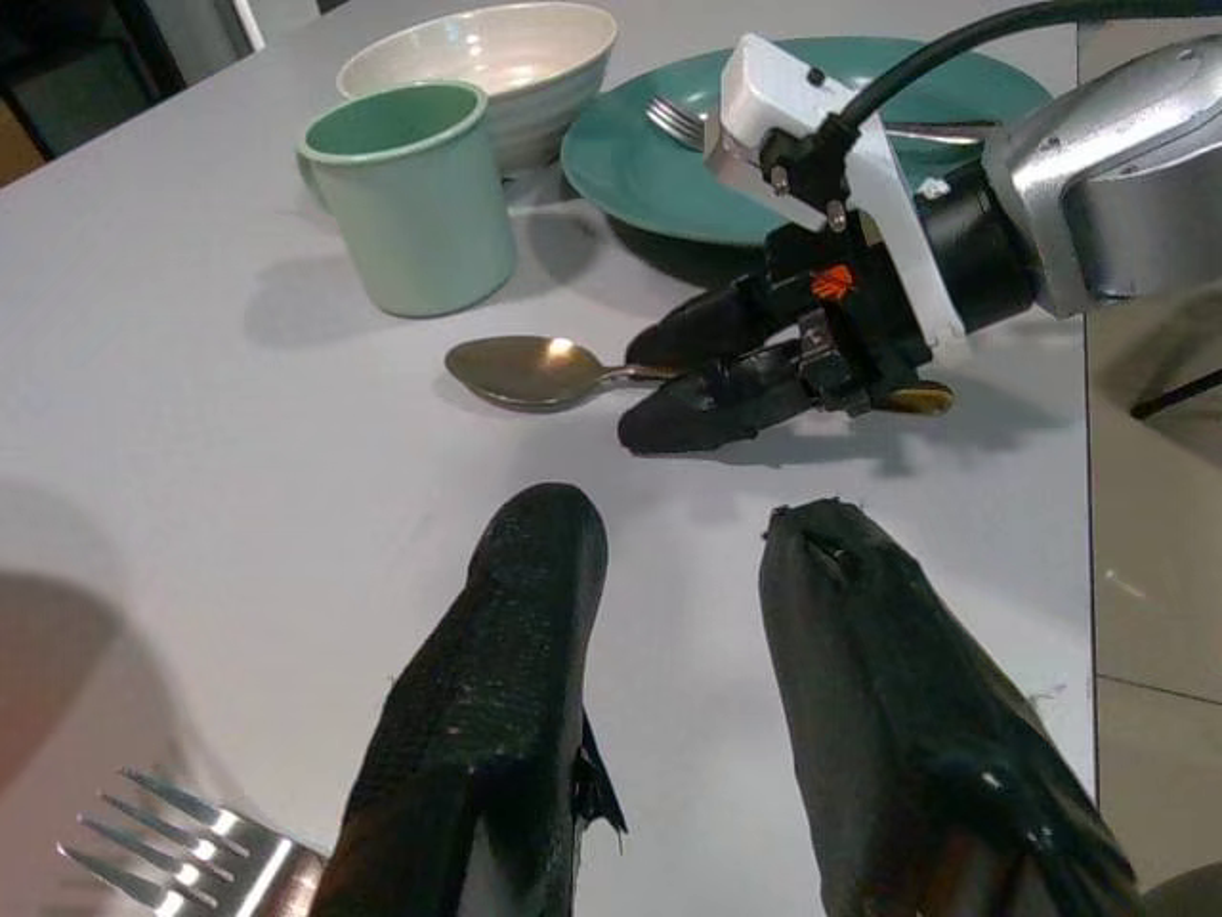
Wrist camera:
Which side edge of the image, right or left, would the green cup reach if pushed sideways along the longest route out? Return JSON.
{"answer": "right"}

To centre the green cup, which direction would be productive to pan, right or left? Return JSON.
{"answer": "left"}

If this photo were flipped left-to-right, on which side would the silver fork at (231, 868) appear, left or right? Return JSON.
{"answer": "right"}

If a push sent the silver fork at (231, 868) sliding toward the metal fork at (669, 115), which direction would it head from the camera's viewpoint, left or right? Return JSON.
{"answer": "right"}

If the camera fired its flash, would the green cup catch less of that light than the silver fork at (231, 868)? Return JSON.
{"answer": "yes"}

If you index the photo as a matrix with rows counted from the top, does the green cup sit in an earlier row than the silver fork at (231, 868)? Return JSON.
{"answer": "yes"}

